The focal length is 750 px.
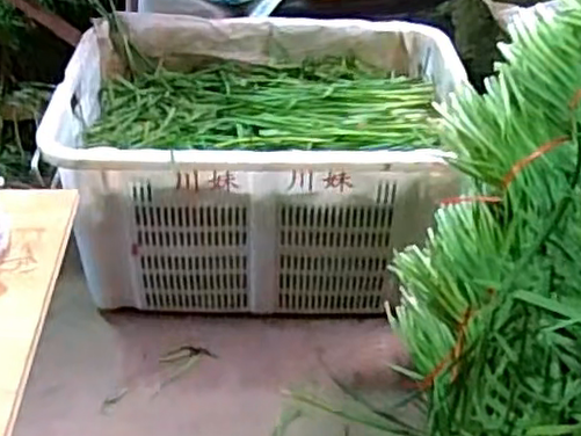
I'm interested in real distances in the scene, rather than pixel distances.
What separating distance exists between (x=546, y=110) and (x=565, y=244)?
0.535 feet

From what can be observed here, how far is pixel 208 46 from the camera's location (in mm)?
1486

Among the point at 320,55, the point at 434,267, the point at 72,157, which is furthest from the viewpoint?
the point at 320,55

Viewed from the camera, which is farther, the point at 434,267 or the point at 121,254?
the point at 121,254

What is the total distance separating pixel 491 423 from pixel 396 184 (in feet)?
1.576

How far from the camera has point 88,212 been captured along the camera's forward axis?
1183 mm

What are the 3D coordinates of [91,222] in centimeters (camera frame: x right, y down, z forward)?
(-31.8, 0.6, 119.6)

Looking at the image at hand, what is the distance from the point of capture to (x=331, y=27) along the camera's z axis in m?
1.480

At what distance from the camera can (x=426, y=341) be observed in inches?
44.54

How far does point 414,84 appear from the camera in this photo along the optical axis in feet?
4.748

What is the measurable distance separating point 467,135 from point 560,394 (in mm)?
282

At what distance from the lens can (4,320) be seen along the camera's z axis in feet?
1.988

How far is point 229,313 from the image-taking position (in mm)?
1365

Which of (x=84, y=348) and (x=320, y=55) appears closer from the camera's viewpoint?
(x=84, y=348)

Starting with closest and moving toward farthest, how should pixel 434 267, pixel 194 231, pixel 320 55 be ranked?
1. pixel 434 267
2. pixel 194 231
3. pixel 320 55

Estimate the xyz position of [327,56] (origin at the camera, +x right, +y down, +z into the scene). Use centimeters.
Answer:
(7.4, -32.5, 149.7)

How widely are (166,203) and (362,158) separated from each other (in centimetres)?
31.1

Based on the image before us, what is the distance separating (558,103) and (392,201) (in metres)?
0.443

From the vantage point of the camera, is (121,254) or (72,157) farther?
(121,254)

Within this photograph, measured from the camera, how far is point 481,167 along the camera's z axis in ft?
2.682

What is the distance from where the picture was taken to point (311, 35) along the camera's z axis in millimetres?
1484

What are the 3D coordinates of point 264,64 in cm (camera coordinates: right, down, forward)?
(-5.2, -31.1, 150.4)

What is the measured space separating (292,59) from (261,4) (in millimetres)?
133
